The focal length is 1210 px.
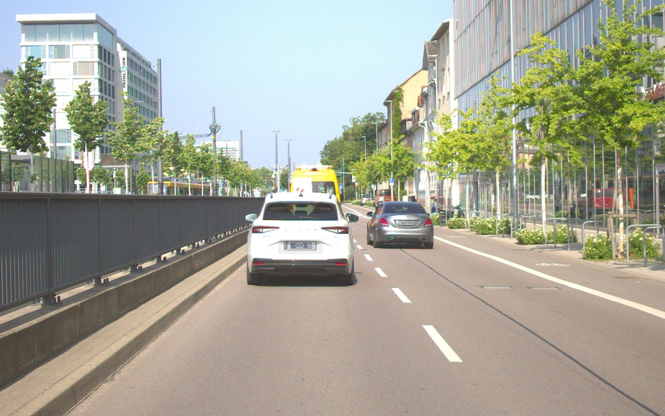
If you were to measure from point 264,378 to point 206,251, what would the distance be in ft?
38.5

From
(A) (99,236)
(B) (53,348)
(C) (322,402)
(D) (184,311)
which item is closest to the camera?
(C) (322,402)

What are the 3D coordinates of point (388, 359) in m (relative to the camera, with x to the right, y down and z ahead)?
(0.53, 1.42, 11.40)

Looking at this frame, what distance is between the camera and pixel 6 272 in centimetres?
911

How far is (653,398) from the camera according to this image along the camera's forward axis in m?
9.33

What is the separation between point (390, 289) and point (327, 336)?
6.87m

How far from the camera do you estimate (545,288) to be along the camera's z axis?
831 inches

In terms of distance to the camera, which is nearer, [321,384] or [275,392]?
[275,392]

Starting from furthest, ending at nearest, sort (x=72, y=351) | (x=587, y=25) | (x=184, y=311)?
1. (x=587, y=25)
2. (x=184, y=311)
3. (x=72, y=351)

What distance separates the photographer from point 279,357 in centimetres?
1152

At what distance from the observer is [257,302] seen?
17.3 meters

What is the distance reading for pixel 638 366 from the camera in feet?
37.0

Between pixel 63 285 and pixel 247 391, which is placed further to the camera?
pixel 63 285

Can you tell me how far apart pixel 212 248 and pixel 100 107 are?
27370mm

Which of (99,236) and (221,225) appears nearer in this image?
(99,236)

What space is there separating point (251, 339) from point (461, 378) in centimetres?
317

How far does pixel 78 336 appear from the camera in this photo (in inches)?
422

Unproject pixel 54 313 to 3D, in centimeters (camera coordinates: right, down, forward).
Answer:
(-238, 89, 1034)

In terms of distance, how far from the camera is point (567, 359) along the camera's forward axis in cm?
1160

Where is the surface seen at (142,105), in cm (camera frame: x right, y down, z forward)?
(-941, -503, 5987)

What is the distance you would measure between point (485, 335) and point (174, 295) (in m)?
5.02

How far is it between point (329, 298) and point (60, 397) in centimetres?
998

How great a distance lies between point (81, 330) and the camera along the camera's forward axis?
10.9 meters
